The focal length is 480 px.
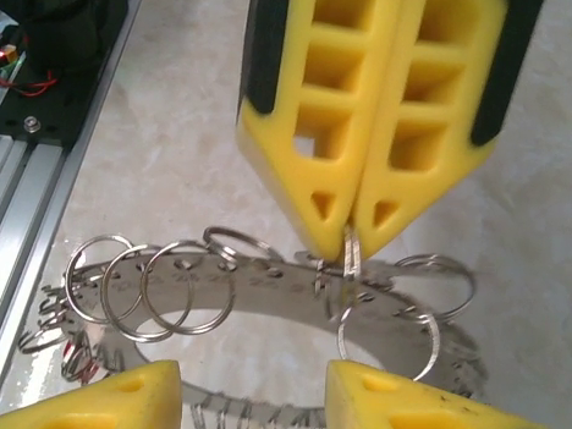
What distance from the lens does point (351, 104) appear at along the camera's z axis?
9.1cm

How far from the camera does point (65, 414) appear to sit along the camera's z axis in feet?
0.227

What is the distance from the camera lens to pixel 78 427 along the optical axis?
2.76 inches

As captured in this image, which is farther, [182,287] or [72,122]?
[72,122]

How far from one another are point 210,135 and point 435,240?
0.686ft

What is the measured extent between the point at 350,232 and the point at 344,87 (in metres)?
0.029

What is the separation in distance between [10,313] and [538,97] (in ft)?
1.711

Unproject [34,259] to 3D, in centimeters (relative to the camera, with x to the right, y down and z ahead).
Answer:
(-18.3, 3.3, 33.8)

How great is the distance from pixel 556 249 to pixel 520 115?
14.9 centimetres

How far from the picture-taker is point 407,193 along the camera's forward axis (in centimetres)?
9.9

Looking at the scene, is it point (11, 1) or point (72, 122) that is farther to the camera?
point (72, 122)

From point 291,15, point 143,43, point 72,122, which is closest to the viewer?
point 291,15

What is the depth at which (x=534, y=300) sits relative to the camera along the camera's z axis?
38.4 cm

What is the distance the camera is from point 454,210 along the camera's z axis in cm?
41.7

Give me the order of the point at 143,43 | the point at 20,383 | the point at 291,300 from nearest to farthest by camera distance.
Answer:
the point at 291,300
the point at 20,383
the point at 143,43

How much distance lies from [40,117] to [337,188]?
0.373m

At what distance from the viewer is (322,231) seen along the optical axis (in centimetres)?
10.0

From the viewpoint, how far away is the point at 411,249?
391 mm

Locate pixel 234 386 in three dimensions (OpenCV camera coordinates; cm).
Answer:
(-3.4, 11.3, 31.7)

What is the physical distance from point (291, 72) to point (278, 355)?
27.3 centimetres

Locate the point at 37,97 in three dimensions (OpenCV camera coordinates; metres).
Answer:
(-0.216, -0.102, 0.400)

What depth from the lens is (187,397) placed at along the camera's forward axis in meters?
0.308

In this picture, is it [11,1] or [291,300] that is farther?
[11,1]
